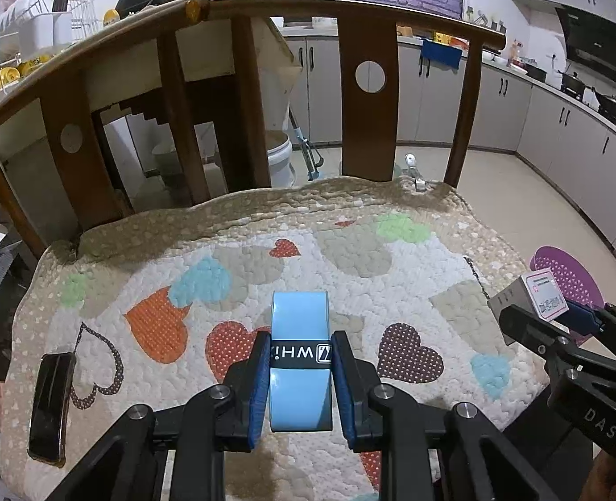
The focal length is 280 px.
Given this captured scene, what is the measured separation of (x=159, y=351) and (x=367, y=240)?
311 mm

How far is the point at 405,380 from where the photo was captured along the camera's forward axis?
235 millimetres

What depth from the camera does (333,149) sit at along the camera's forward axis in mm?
1629

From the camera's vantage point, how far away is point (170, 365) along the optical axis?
0.823 feet

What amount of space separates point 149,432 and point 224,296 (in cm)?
27.3

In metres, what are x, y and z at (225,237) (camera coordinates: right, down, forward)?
(-0.125, -0.020, 0.407)

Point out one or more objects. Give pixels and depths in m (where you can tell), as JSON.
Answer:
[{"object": "heart-patterned quilted cushion", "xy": [348, 247], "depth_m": 0.380}, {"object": "dark phone", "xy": [52, 402]}, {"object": "wooden chair", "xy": [366, 82], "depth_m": 1.366}]

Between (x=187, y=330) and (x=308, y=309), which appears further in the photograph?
(x=187, y=330)

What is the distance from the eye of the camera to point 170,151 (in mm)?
1115

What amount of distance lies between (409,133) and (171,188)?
1.501 meters

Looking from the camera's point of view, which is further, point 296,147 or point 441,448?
point 296,147

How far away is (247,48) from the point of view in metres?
0.263

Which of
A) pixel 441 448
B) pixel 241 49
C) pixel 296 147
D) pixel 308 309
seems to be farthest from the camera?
pixel 296 147

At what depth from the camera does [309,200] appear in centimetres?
43.7

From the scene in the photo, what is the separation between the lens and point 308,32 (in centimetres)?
111.3

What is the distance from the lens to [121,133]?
1.171 m

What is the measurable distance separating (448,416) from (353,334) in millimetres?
221

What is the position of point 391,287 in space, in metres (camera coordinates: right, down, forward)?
(0.103, 0.044, 0.324)
